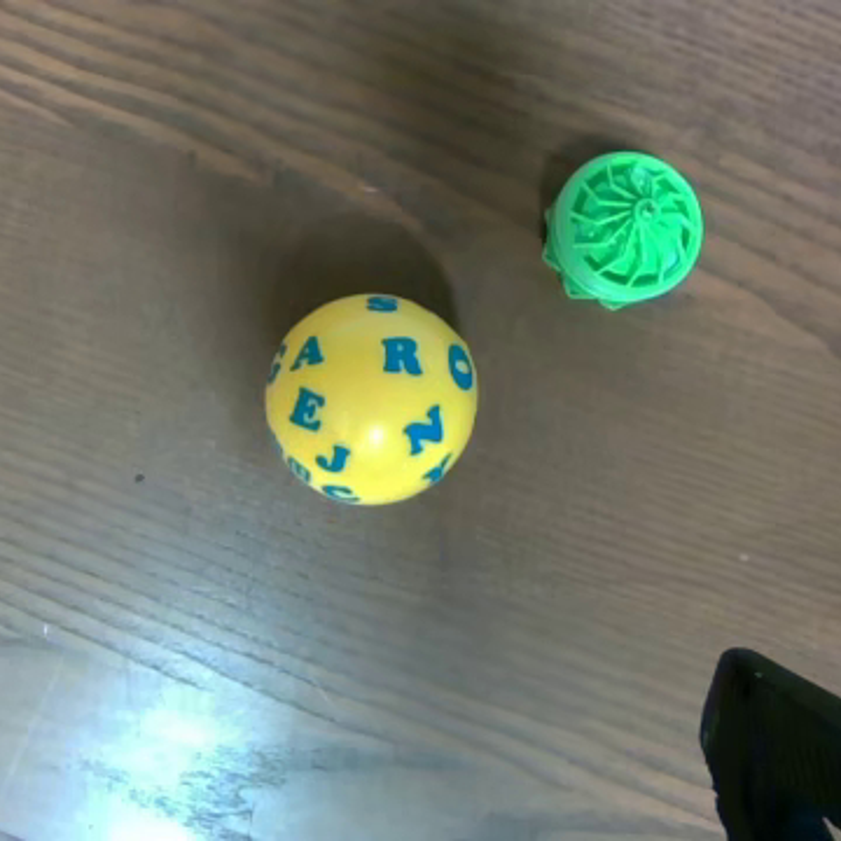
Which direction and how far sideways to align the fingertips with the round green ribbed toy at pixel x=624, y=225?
Probably 9.9 cm right.
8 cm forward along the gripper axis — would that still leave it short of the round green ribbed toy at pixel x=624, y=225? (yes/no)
Yes
